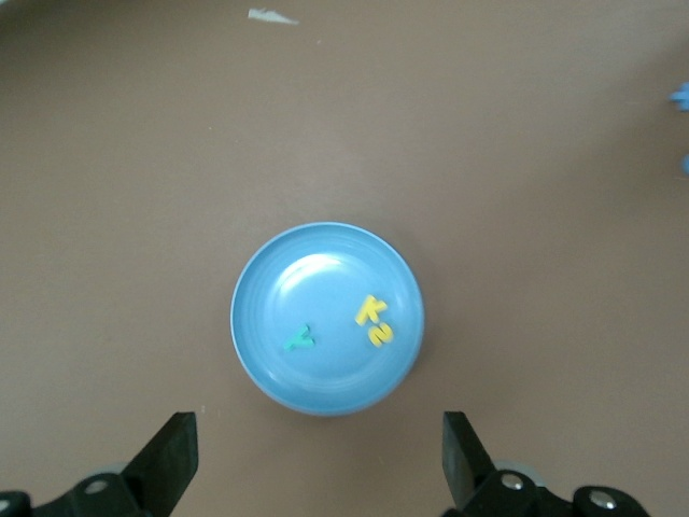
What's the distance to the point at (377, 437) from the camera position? 45.5 cm
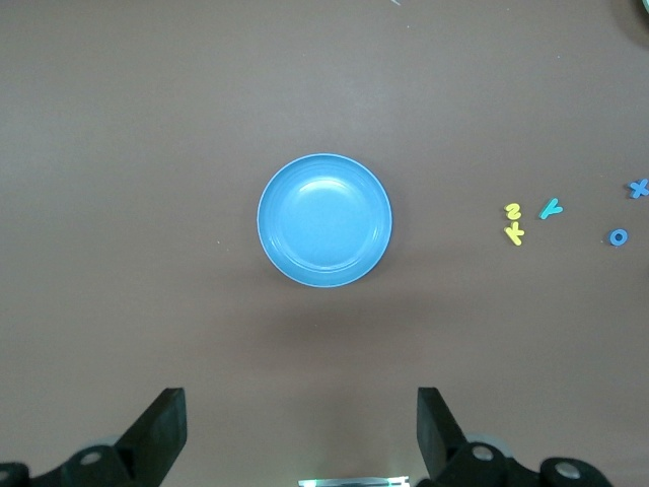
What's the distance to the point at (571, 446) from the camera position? 65.7 cm
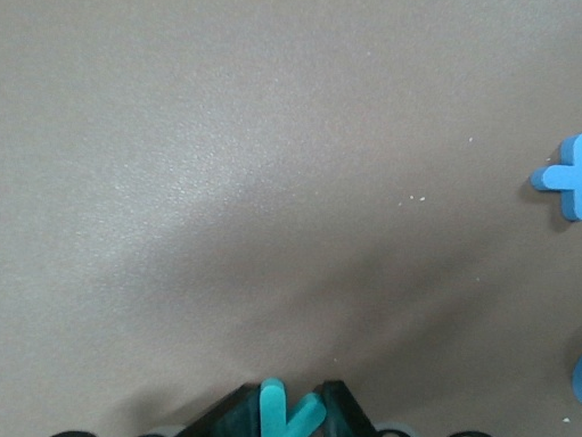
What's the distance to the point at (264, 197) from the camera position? 15.1 cm
